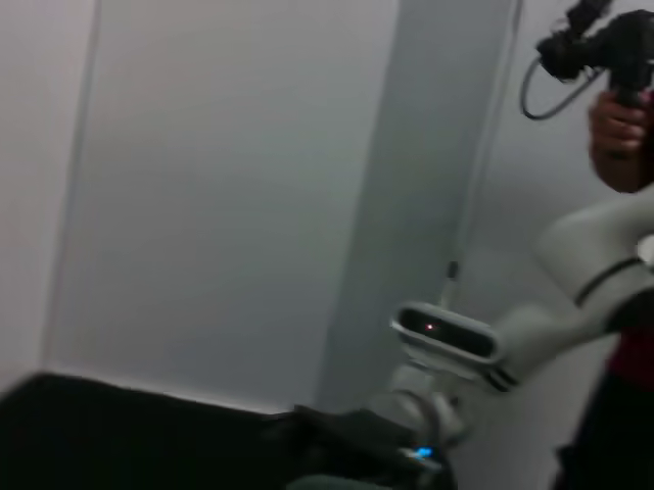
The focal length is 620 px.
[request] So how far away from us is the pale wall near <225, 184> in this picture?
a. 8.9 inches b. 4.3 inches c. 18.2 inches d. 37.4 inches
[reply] d.
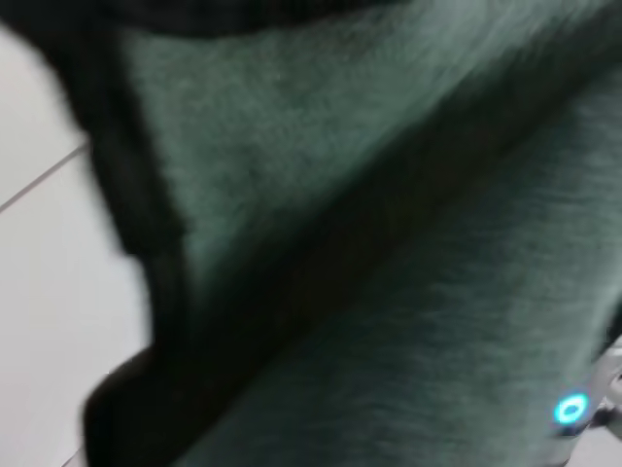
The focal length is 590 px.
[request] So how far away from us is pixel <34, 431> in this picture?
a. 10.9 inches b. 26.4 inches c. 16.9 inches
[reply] b.
